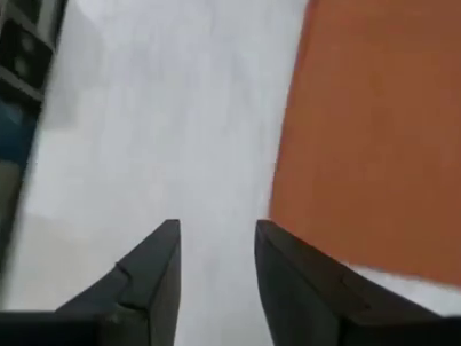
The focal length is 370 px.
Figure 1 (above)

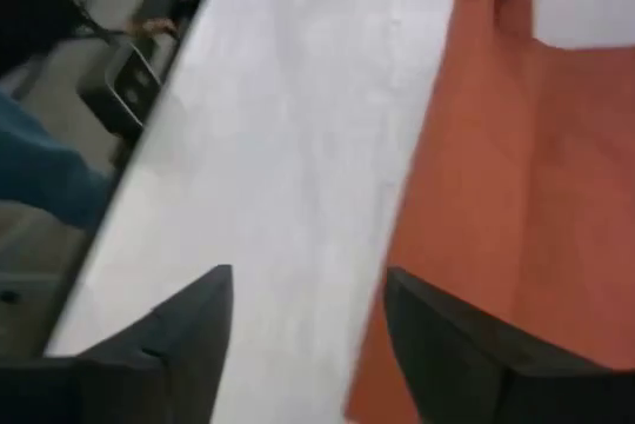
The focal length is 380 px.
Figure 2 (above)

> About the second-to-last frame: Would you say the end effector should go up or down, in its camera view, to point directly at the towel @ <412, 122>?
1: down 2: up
2
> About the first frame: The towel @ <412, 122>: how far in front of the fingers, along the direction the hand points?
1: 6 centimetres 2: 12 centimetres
1
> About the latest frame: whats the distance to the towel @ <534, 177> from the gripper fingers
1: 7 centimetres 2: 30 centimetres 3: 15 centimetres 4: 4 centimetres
3
